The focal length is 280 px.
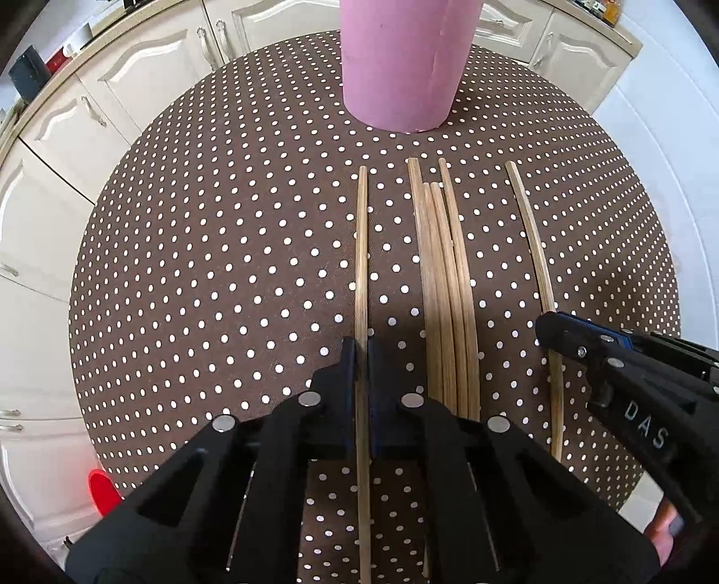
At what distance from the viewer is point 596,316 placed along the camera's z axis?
12.6 cm

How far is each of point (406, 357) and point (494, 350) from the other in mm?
45

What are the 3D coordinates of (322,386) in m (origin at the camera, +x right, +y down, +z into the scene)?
(-0.012, 0.035, 0.085)

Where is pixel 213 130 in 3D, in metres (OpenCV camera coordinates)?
(-0.110, -0.110, 0.165)

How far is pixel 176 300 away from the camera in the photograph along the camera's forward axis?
12.8 cm

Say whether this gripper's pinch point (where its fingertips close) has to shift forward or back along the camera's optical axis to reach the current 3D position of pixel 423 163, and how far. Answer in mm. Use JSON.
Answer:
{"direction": "forward", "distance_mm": 20}

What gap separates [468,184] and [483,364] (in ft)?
0.326

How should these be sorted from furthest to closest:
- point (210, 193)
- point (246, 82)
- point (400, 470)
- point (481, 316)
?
point (246, 82)
point (210, 193)
point (481, 316)
point (400, 470)

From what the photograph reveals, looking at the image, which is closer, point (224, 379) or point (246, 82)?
point (224, 379)

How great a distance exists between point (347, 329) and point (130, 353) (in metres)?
0.132

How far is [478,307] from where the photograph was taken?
12.6 centimetres

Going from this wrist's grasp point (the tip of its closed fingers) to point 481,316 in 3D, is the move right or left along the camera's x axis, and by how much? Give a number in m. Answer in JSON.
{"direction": "right", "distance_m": 0.059}

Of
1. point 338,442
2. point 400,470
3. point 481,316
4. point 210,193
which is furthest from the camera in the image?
point 210,193

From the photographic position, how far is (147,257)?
137 mm

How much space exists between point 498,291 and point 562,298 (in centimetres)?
4.6

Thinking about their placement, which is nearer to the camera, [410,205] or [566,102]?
[410,205]

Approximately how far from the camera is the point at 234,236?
0.138m

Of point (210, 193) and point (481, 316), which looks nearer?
point (481, 316)

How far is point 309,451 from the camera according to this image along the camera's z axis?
0.063 meters

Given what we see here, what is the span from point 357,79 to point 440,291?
4.65 inches

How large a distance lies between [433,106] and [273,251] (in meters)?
0.124

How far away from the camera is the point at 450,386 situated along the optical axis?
0.375 ft

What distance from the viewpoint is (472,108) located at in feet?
0.562

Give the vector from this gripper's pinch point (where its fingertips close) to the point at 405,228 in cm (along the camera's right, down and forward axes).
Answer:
(2.2, -5.9, 0.7)

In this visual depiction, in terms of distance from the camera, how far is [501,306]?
126mm

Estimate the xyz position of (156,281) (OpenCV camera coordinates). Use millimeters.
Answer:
(-120, 3, 131)

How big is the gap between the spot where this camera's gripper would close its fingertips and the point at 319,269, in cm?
4.4
